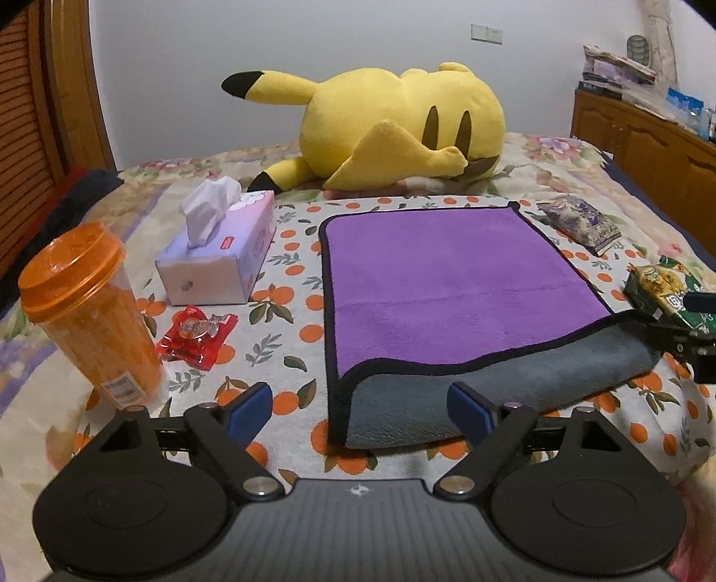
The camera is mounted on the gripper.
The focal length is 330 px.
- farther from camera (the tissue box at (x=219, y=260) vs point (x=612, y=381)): tissue box at (x=219, y=260)
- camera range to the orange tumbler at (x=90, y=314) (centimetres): 14.6
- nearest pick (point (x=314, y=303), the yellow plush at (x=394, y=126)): point (x=314, y=303)
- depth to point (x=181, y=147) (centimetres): 138.8
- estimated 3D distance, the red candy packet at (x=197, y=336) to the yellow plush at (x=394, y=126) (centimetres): 38.3
